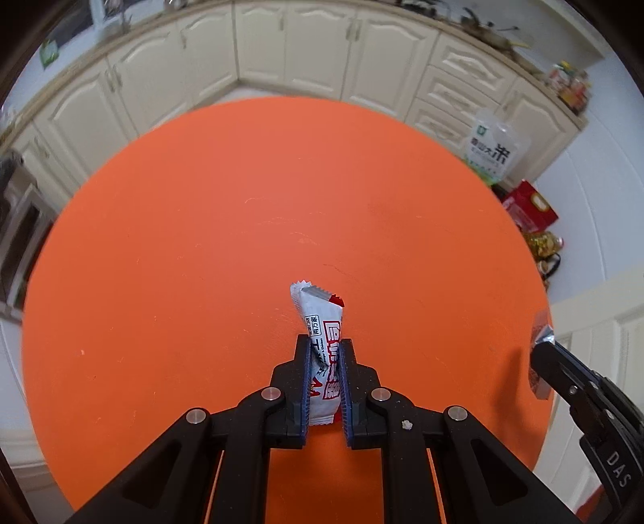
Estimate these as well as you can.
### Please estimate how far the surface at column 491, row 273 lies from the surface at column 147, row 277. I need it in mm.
316

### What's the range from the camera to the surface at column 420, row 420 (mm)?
70

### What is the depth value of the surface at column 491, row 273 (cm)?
21.6

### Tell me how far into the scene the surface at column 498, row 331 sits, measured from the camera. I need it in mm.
197

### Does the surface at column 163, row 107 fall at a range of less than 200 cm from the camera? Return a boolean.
true

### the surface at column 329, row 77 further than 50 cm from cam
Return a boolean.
true

